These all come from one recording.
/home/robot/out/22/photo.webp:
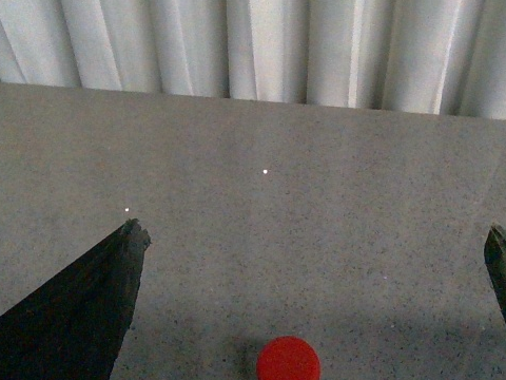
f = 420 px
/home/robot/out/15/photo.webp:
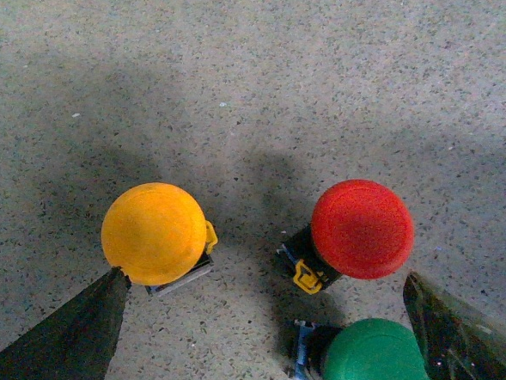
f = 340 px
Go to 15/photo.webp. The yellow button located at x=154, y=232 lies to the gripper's left.
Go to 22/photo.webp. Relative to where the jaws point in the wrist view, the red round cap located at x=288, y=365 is 6.4 inches down.
